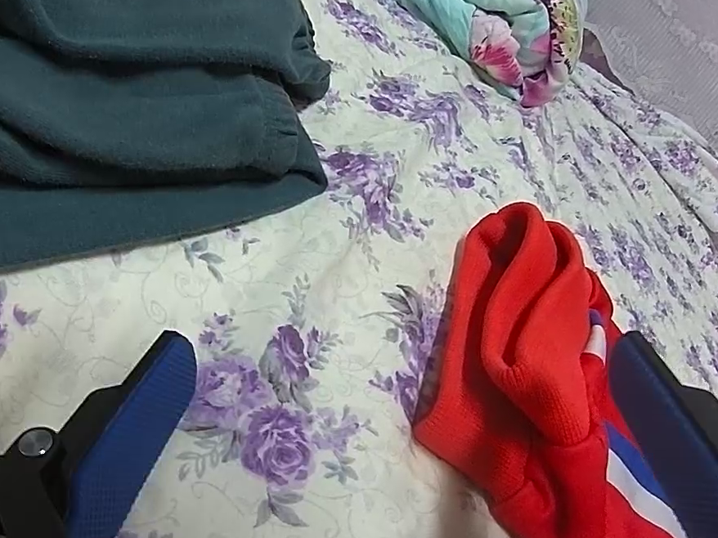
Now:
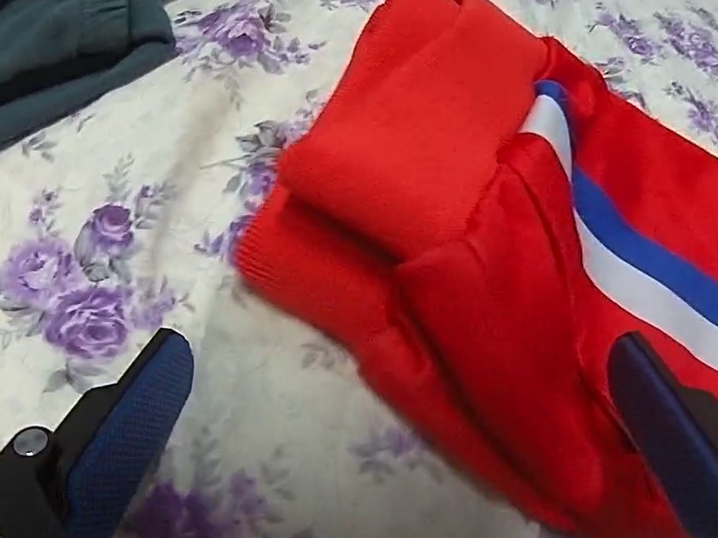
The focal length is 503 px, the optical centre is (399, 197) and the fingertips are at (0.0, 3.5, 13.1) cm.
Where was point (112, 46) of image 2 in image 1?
[277, 170]
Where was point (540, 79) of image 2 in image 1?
[590, 307]
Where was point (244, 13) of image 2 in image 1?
[378, 176]
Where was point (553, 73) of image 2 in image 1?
[595, 303]
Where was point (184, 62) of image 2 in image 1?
[330, 208]
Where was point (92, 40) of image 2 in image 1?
[266, 159]
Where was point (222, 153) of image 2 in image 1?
[375, 305]
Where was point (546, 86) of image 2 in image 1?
[595, 314]
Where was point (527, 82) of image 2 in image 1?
[586, 310]
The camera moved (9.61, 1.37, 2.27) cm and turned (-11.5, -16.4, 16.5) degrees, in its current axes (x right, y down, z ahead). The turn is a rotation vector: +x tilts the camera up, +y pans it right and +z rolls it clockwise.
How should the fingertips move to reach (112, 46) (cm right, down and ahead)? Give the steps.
Match in image 1: (277, 170)
Lens distortion: too large to triangulate
Depth ~ 14.3 cm
Right of the camera ~ -9.6 cm
Down from the camera ~ -5.1 cm
Offset = (right, down, depth) - fingertips = (-9.6, -5.1, 14.3) - (0.0, 3.5, 13.1) = (-9.6, -8.6, 1.2) cm
Between the fingers? no
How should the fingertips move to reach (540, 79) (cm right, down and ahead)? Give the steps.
Match in image 1: (590, 307)
Lens distortion: large, but it has little effect on this depth
Corrected for the turn = (590, 307) rotated by (11.5, 16.4, -16.5) degrees = (788, 124)
Parallax in x = 788 - 540 = 248 px
Pixels from centre = 788 - 399 = 389 px
Depth = (focal length * move right - pixels from centre * move ahead) / parallax = (503 * 9.61 - 389 * 2.27) / 248 = (4833.83 - 883.03) / 248 = 3950.8 / 248 = 15.9 cm
Right of the camera ~ 4.7 cm
Down from the camera ~ -3.9 cm
Offset = (right, down, depth) - fingertips = (4.7, -3.9, 15.9) - (0.0, 3.5, 13.1) = (4.7, -7.4, 2.8) cm
Between the fingers? no
